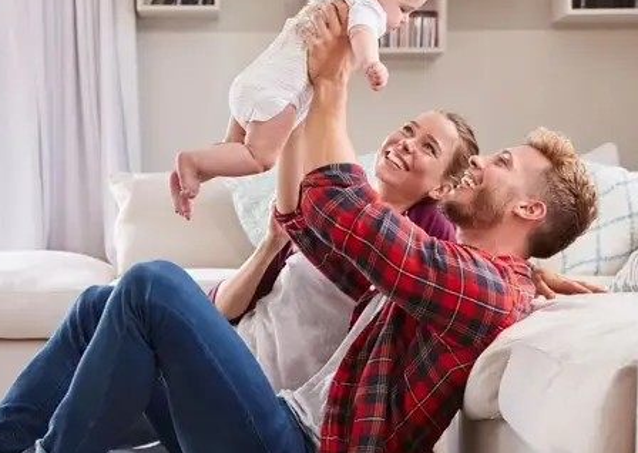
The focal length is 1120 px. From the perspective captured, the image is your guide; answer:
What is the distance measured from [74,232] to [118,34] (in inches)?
29.8

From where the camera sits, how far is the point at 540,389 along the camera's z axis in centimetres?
134

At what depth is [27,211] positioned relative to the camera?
4097mm

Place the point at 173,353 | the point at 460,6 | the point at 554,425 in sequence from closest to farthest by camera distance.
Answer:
the point at 554,425
the point at 173,353
the point at 460,6

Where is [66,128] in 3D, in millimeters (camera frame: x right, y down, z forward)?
(-939, -363, 4133)

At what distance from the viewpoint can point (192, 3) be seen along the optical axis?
4.09m

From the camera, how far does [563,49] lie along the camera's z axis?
4.29m

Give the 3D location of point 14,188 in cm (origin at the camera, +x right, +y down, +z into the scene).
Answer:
(-112, -14, 410)

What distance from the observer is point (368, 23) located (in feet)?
6.52

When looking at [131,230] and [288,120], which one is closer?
[288,120]

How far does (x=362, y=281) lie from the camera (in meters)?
1.89

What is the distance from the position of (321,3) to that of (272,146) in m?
0.28

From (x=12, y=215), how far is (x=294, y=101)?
2.40 meters

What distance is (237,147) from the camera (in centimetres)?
197

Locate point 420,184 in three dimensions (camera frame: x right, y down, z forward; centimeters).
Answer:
(17, -7, 193)

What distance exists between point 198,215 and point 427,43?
1178mm

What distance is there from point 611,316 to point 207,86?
9.85ft

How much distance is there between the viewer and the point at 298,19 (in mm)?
2037

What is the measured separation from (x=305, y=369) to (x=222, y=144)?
0.43 meters

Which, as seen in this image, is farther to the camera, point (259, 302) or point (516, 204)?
point (259, 302)

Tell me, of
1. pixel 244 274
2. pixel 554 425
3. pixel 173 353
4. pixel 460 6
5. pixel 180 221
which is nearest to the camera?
pixel 554 425

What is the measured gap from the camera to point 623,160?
4329 millimetres

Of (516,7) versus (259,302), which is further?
(516,7)
